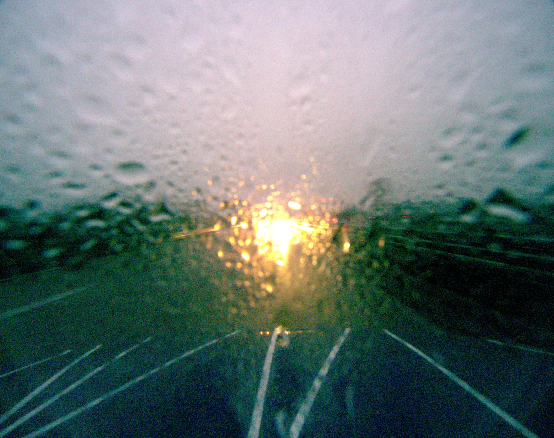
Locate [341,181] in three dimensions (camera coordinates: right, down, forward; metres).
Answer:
(2.52, -1.44, 8.25)

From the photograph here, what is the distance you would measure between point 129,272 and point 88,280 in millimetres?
1156

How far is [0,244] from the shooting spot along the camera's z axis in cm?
1064

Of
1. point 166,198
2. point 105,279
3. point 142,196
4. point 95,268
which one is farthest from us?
point 166,198

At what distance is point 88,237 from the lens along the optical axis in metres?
14.0

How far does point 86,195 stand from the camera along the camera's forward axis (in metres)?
19.2

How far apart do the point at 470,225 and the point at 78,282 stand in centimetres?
2588

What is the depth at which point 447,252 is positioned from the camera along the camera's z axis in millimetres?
6008

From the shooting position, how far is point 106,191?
2233cm

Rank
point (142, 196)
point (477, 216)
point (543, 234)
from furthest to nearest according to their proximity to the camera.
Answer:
point (477, 216) → point (142, 196) → point (543, 234)

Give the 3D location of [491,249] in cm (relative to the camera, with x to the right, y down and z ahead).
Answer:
(438, 63, 431)

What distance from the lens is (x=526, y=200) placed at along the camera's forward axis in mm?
34239

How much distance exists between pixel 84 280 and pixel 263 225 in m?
39.9

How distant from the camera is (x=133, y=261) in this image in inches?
370

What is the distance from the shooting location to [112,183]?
23020 mm

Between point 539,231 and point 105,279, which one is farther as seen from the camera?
point 539,231

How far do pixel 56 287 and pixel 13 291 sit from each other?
849 millimetres

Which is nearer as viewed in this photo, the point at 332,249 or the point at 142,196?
the point at 332,249

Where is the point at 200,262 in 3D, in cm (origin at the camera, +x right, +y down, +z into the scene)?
(-315, 180, 870)

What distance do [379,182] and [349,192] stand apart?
3.62ft

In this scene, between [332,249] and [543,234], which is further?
[543,234]

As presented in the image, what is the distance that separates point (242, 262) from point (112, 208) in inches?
844

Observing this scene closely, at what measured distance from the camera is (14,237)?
36.7 ft
